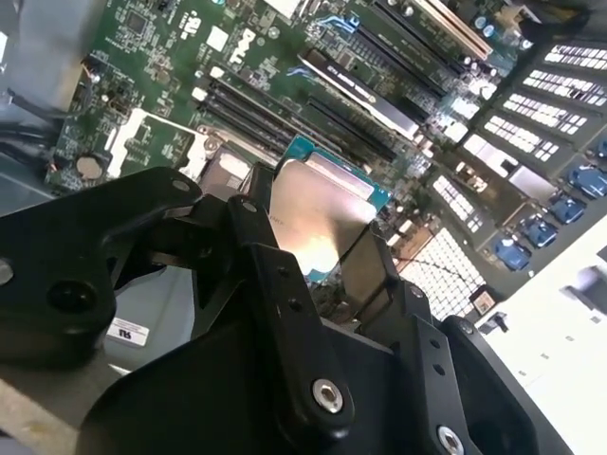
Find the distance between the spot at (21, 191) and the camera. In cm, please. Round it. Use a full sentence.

The range from the camera to the spot at (21, 191) is 31 centimetres.

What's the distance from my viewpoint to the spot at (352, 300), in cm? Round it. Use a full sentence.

From the lens, the spot at (352, 300) is about 14 centimetres away.

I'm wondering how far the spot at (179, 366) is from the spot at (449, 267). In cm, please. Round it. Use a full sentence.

The distance of the spot at (449, 267) from the spot at (179, 366) is about 27 centimetres.

